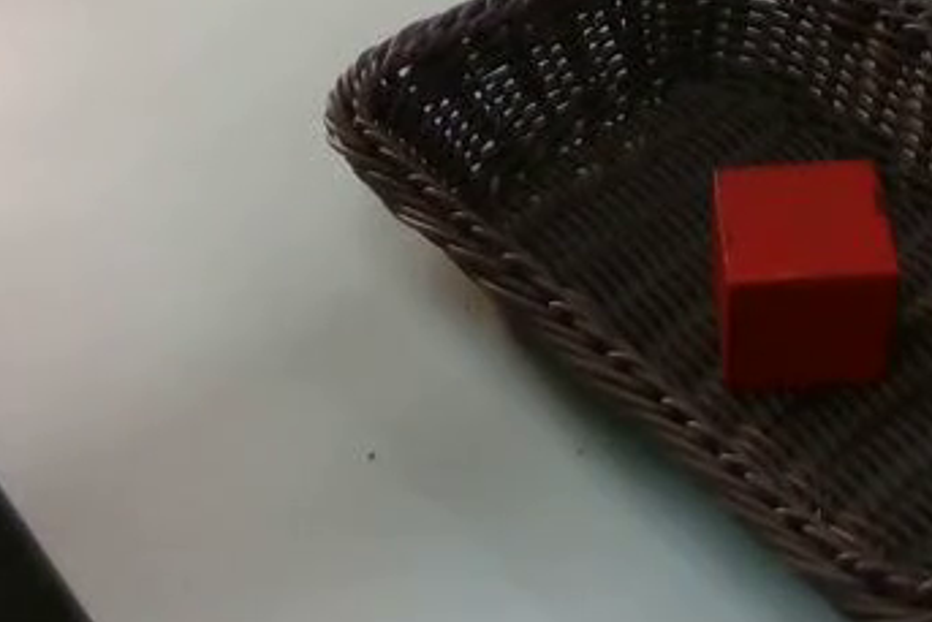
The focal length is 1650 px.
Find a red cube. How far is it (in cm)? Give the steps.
Pixel: (808, 275)
Endpoints: (801, 163), (812, 385)
Size in the image = sqrt((812 - 801)**2 + (385 - 163)**2) = 222 px
Real size ~ 6.8 cm
Distance = focal length * real size / size in the image = 1650 * 6.8 / 222 = 50.5 cm
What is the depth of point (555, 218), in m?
0.571
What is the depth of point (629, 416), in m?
0.467
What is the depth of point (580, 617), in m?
0.474
